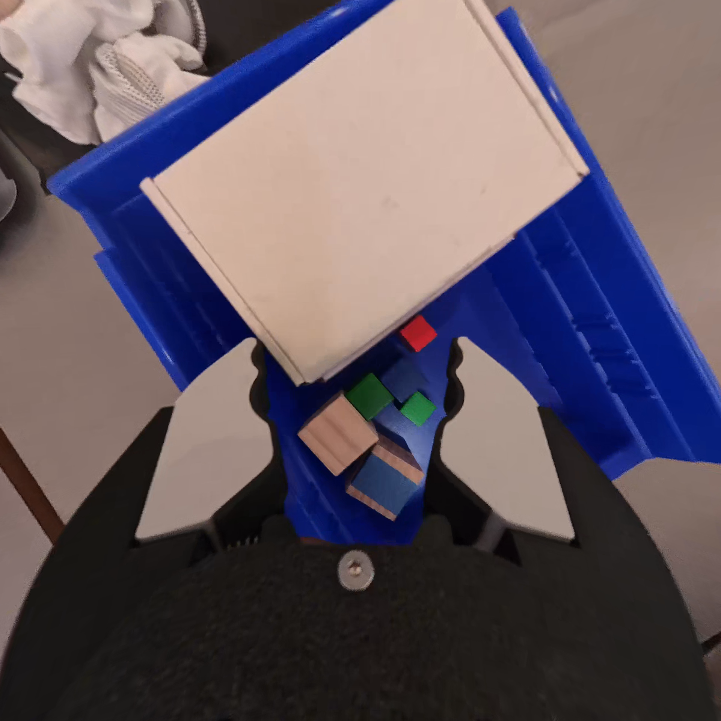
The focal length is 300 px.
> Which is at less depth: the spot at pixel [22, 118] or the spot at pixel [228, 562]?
The spot at pixel [228, 562]
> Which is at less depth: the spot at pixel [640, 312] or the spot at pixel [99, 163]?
The spot at pixel [99, 163]
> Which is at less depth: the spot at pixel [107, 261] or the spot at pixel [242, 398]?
The spot at pixel [242, 398]
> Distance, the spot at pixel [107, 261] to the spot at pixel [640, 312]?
255 mm
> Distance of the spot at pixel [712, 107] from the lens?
242 mm
